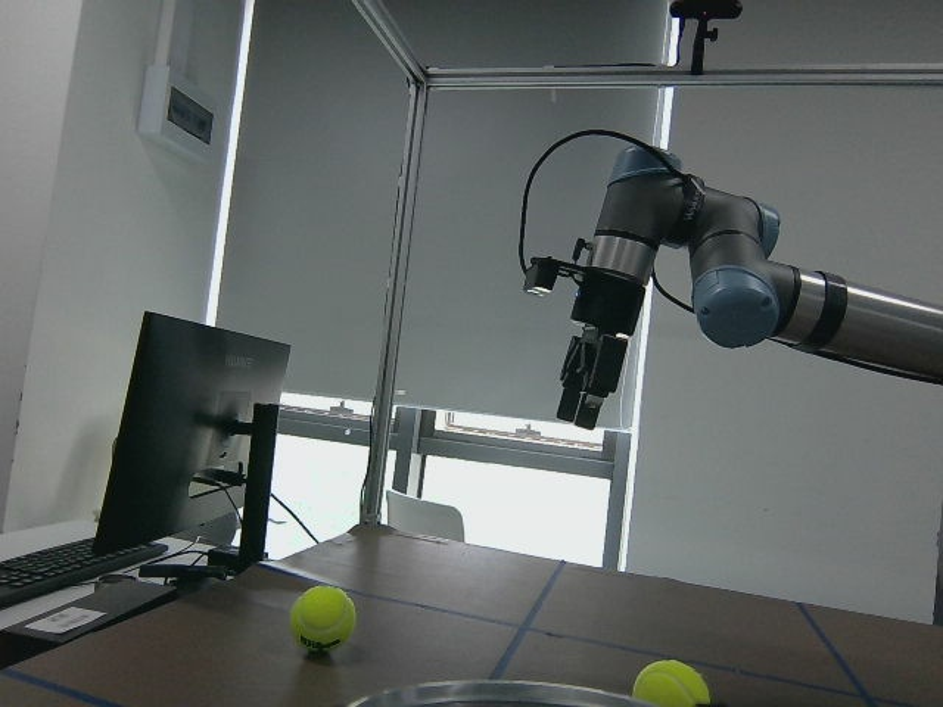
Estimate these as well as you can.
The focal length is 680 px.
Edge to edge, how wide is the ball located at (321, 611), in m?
0.067 metres.
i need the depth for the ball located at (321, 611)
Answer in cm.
71.1 centimetres.
